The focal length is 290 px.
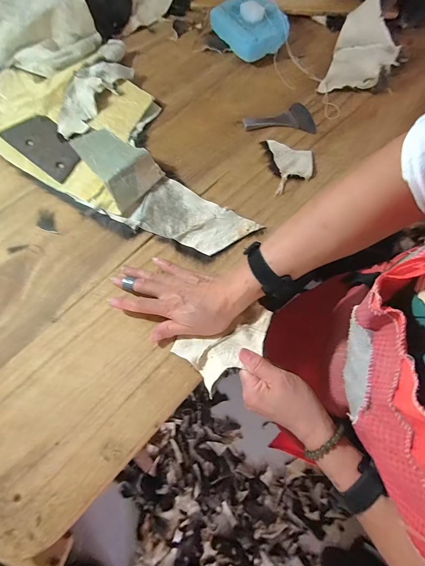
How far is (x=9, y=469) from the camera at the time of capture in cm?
33.7

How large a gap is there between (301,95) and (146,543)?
58.28 inches

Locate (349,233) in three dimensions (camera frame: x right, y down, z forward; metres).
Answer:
(0.134, -0.048, 0.286)

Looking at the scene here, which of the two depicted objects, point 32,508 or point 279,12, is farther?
point 279,12

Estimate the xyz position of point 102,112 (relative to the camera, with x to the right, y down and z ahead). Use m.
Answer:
(-0.211, -0.327, 0.563)

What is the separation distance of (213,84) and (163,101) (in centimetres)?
11.7

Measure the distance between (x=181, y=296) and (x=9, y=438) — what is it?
26.4 centimetres

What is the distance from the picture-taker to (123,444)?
34.7cm

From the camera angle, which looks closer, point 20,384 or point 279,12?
point 20,384

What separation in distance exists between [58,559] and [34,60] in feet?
2.591

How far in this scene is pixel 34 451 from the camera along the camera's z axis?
1.132 ft

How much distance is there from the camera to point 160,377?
0.376m

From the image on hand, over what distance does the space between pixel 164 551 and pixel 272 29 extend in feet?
5.231

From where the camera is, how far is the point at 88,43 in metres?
0.611

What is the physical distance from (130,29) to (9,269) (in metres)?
0.630

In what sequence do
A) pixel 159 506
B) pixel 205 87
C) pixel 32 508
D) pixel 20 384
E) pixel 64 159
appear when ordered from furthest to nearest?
pixel 159 506, pixel 205 87, pixel 64 159, pixel 20 384, pixel 32 508

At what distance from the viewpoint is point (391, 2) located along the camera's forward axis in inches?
26.57

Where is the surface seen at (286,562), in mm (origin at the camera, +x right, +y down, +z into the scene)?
(267, 1007, 1058)

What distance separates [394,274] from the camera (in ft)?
0.719

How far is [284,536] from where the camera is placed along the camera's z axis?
1.086m

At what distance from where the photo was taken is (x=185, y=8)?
0.725 metres

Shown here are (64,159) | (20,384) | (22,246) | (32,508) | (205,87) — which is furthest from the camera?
(205,87)

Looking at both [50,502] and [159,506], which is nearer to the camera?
[50,502]
